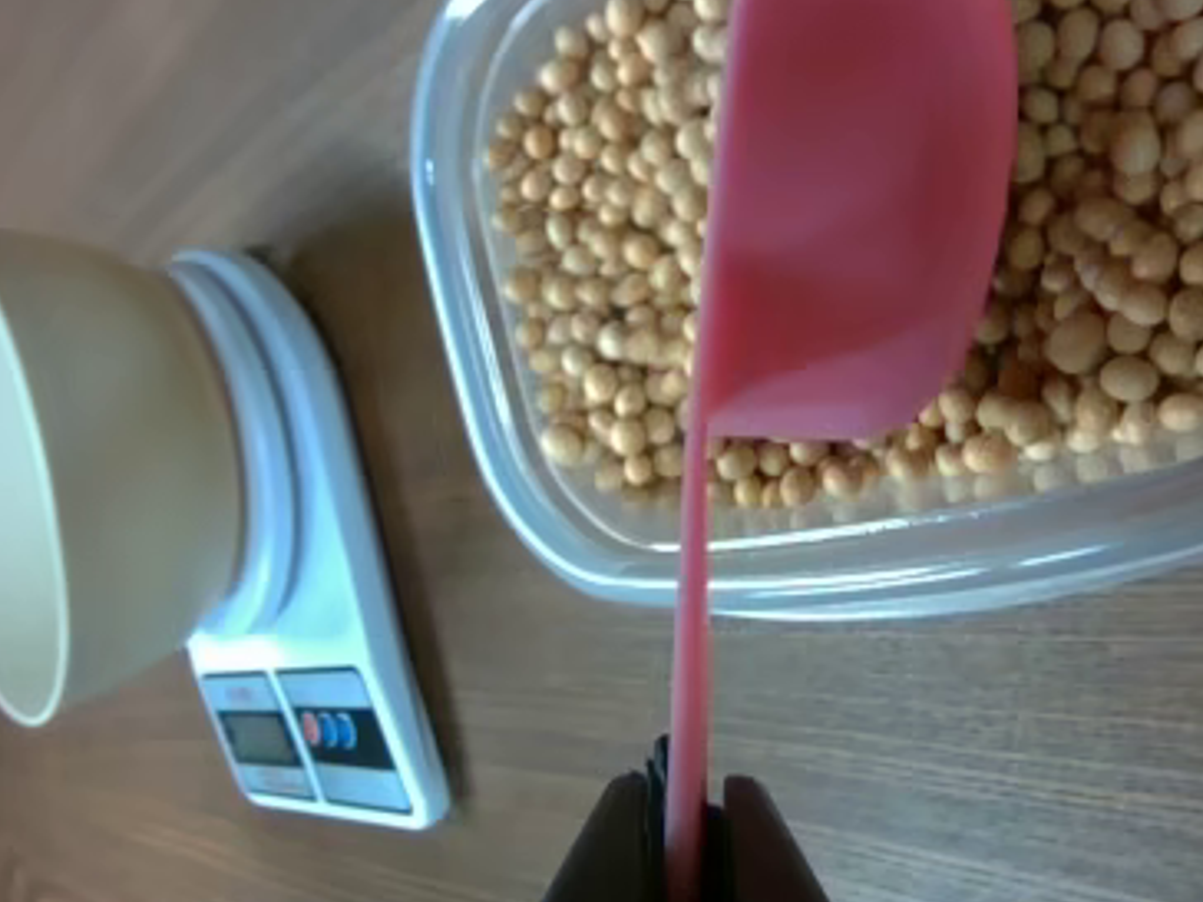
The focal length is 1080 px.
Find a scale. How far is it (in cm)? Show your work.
Position in the image: (292, 649)
Edge pixels: (193, 251), (343, 817)
Apparent span = √((343 − 193)² + (817 − 251)²) = 586 px
Physical span ≈ 21.3 cm
Distance from the camera = focal length × physical span / apparent span = 1080 × 21.3 / 586 = 39.3 cm
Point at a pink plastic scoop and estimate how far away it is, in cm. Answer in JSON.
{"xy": [874, 282], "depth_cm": 12.4}
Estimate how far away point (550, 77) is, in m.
0.196
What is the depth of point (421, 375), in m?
0.341
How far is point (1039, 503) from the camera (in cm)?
14.3
